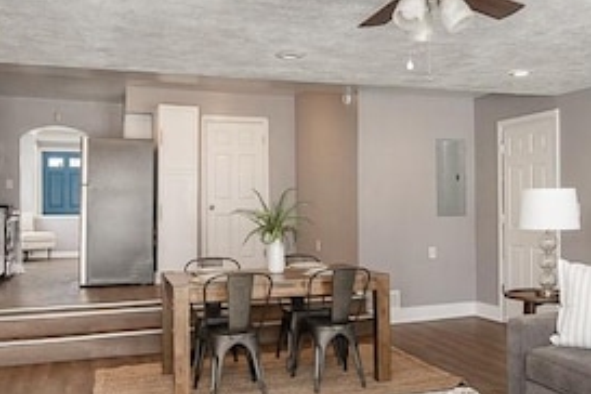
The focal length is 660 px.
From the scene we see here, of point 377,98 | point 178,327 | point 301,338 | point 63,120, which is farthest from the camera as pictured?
point 63,120

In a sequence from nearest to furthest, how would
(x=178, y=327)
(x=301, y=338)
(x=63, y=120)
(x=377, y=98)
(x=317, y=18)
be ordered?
1. (x=317, y=18)
2. (x=178, y=327)
3. (x=301, y=338)
4. (x=377, y=98)
5. (x=63, y=120)

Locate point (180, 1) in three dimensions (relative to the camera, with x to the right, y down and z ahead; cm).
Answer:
(-54, -94, 319)

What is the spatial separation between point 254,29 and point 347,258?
3705 mm

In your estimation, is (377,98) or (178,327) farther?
(377,98)

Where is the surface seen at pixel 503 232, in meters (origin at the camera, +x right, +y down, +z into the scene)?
(2.16, 0.37, 6.67)

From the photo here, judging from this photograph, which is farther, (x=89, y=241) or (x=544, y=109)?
(x=89, y=241)

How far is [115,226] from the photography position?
7.86 m

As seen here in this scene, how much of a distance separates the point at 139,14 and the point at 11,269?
6.80m

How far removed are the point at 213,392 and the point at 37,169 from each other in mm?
9118

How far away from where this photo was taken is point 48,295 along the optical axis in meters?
6.99

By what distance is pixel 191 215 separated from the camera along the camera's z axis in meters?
7.74

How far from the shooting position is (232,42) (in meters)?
3.97

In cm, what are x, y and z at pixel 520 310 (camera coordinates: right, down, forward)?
(223, 112, 634)

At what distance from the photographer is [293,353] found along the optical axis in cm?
482

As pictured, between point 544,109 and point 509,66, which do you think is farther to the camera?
point 544,109

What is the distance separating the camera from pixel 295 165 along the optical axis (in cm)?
816

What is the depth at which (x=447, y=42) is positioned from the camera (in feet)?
13.0

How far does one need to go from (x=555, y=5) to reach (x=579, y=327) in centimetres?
170

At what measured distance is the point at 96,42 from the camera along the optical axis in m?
4.00

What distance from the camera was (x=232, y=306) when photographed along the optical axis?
165 inches

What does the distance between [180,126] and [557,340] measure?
17.2 ft

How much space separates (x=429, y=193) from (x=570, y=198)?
8.59 feet
